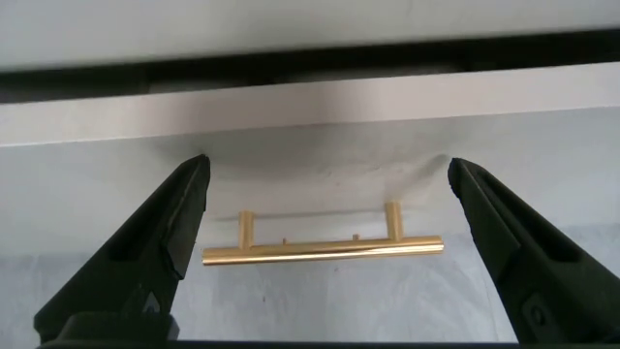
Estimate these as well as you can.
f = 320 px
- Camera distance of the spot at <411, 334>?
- About 577 millimeters
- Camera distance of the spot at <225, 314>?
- About 583 millimeters
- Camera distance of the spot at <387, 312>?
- About 586 millimeters
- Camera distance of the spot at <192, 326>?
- About 598 millimeters
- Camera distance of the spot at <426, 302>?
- About 587 millimeters
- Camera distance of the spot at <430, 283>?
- About 598 millimeters
